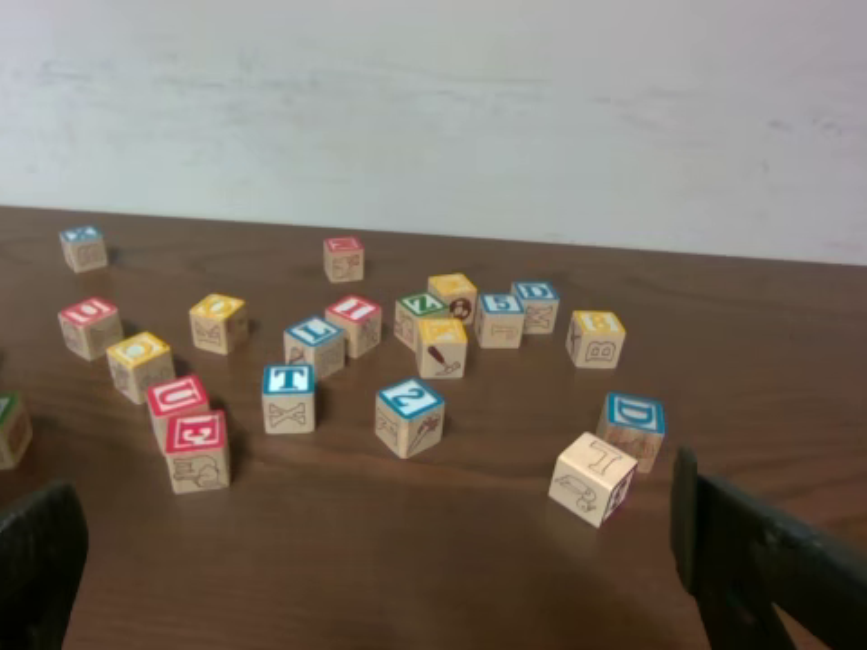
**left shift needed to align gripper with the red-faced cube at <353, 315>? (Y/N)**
Y

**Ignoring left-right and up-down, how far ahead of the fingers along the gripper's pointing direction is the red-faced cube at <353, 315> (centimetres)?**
~31 centimetres

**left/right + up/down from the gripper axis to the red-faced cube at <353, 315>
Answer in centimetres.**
2 centimetres left, 10 centimetres down

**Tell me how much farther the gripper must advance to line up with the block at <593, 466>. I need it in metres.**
~0.17 metres

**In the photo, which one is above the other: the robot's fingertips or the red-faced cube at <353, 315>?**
the red-faced cube at <353, 315>

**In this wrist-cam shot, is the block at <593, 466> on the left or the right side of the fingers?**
right

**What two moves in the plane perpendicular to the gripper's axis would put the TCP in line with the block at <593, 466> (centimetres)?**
11 centimetres right, 12 centimetres down

